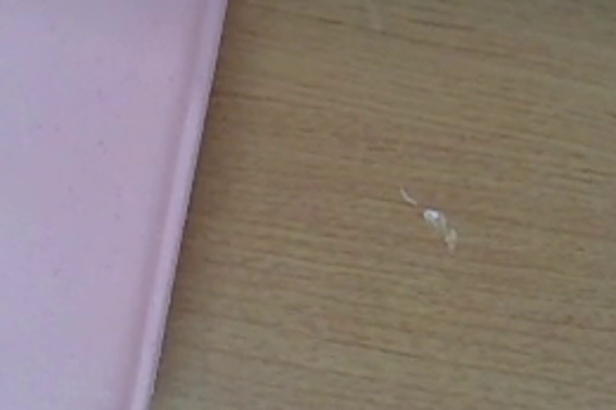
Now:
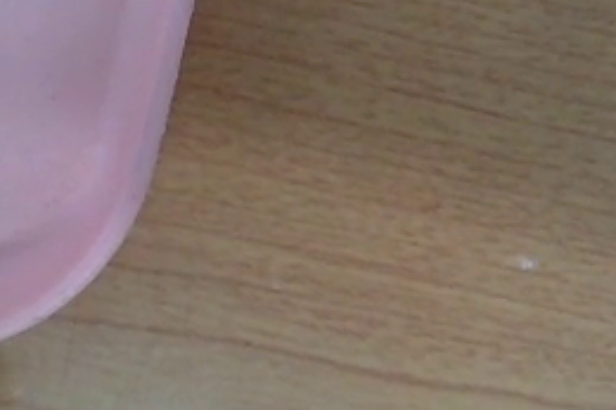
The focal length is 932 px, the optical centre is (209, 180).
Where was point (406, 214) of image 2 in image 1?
out of view
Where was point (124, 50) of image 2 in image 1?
[124, 320]
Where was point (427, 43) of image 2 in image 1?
[355, 304]
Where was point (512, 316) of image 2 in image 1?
out of view
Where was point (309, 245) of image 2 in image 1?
out of view
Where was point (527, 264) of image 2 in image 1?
out of view
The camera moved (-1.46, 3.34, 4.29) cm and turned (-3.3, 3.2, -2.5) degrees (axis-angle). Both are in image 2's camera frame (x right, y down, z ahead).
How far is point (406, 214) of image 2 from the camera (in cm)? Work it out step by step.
Same point in image 1: out of view, so can't triangulate
Depth by eye ≈ 13.6 cm
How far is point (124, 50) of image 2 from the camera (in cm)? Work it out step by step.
Same point in image 1: (124, 320)
Lens distortion: small
Without the rotation = (124, 320) rotated by (3.3, -3.2, 2.5) degrees = (67, 261)
Disparity in y = 261 - 50 = 211 px
Pixels from centre = 261 - 180 = 81 px
Depth = (focal length × move down - pixels from centre × move ahead) / disparity = (932 × 3.34 - 81 × 4.29) / 211 = (3112.88 - 347.49) / 211 = 2765.39 / 211 = 13.1 cm
